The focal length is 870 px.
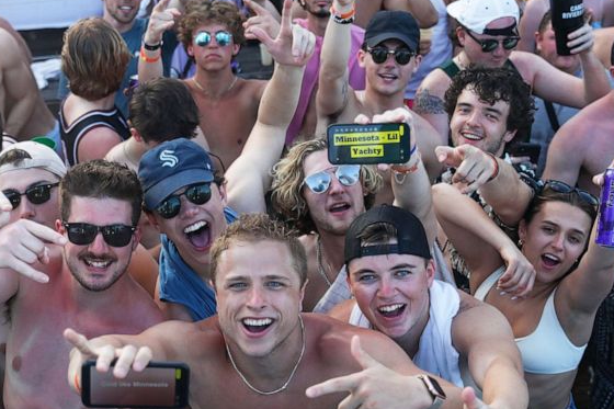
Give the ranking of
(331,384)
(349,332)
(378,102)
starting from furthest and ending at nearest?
1. (378,102)
2. (349,332)
3. (331,384)

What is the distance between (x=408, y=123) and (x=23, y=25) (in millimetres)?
5807

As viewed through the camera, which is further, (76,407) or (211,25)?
(211,25)

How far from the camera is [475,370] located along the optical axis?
2593mm

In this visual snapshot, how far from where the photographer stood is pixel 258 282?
2502mm

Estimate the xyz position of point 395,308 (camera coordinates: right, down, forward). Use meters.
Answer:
(0.28, 0.33, 2.77)

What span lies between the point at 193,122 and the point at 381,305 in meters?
1.34

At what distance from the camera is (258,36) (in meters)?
3.71

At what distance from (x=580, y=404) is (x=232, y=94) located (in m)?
2.42

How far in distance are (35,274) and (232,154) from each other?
220 centimetres

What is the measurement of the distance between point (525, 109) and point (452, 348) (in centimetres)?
143

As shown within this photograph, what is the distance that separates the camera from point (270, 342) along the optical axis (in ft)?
8.18

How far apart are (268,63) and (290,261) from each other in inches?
148

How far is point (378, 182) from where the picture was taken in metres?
3.43

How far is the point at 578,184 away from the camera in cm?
420

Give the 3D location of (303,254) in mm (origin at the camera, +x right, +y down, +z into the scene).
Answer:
(-13, 156, 2681)

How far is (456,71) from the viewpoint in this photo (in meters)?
4.47

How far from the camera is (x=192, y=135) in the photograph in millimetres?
3737

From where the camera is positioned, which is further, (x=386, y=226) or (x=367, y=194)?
(x=367, y=194)

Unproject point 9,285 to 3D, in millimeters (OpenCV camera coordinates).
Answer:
(-974, 265, 2761)

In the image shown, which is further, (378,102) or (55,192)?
(378,102)

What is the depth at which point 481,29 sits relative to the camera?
14.3ft

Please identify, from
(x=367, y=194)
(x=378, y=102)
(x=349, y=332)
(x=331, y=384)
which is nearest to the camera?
(x=331, y=384)
